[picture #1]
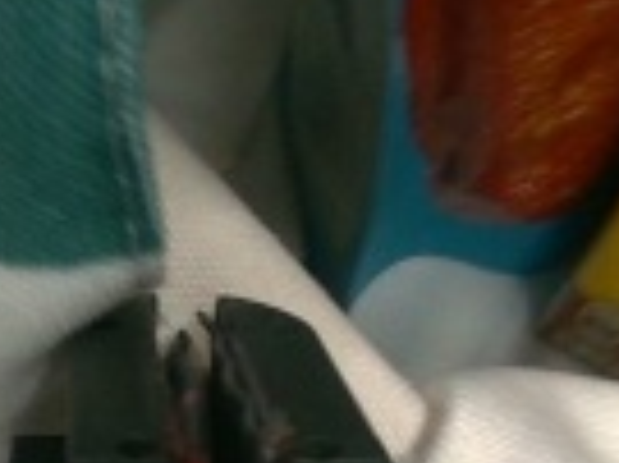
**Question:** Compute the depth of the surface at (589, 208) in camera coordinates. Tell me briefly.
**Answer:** The surface at (589, 208) sits 17.2 centimetres from the camera.

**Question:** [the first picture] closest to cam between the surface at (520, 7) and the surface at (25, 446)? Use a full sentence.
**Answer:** Between the surface at (520, 7) and the surface at (25, 446), the one closer to the camera is the surface at (25, 446).

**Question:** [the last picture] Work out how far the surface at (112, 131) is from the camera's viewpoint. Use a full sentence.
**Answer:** The surface at (112, 131) has a depth from the camera of 8.6 centimetres.

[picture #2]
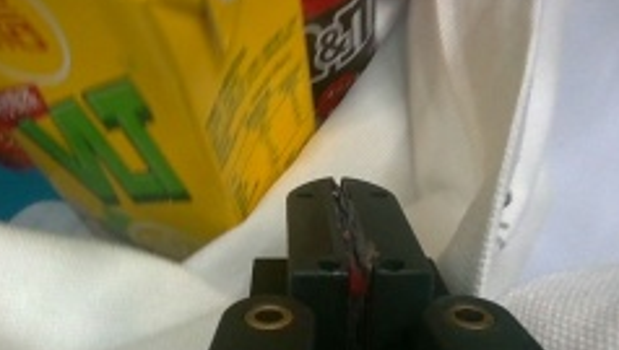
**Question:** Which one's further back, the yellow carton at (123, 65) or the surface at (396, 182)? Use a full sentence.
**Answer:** Of the yellow carton at (123, 65) and the surface at (396, 182), the camera is farther from the surface at (396, 182).

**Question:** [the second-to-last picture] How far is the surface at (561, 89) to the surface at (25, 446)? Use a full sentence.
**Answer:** The 3D distance between the surface at (561, 89) and the surface at (25, 446) comes to 8.9 centimetres.

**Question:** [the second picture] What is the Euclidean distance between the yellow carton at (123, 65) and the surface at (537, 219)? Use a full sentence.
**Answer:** The straight-line distance between the yellow carton at (123, 65) and the surface at (537, 219) is 12.8 centimetres.

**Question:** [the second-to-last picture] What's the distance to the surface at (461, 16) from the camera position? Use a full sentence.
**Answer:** The photo places the surface at (461, 16) at a depth of 12.6 centimetres.

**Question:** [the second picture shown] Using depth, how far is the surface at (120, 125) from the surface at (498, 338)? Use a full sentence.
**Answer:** The estimated distance from the surface at (498, 338) to the surface at (120, 125) is 7.6 centimetres.

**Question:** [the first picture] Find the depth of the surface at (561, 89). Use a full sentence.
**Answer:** The z-distance from the camera to the surface at (561, 89) is 14.4 centimetres.

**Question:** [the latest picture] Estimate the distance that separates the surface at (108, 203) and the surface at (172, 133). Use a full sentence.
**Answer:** The distance from the surface at (108, 203) to the surface at (172, 133) is 5.0 centimetres.

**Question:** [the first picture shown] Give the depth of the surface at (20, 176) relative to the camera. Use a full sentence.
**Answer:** Looking through the camera, the surface at (20, 176) is about 8.7 centimetres away.

